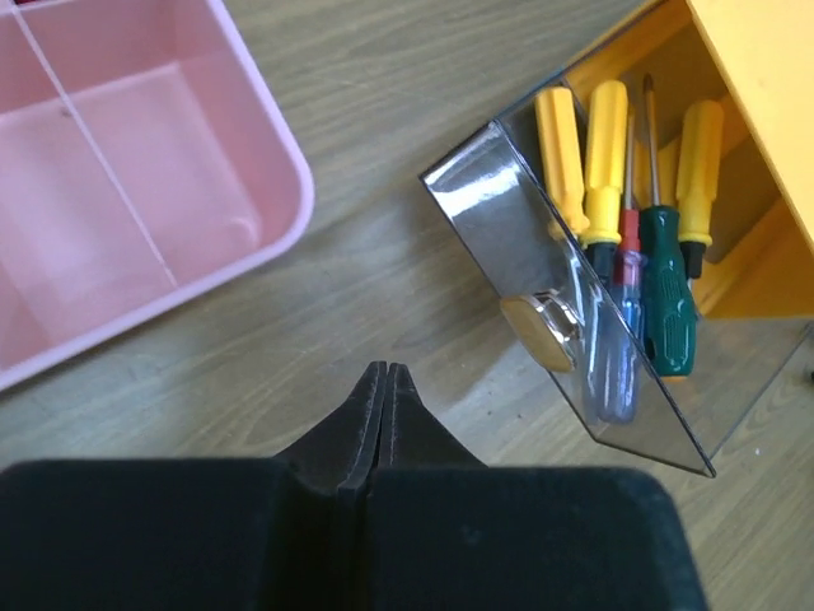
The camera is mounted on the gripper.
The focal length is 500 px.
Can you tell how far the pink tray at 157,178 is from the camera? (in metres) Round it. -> 0.25 metres
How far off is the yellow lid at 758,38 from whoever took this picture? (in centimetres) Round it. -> 21 centimetres
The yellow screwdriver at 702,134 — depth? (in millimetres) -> 260 millimetres
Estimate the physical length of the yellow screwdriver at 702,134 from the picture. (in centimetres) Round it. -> 9 centimetres
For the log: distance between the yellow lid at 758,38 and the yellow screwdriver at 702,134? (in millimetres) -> 56 millimetres
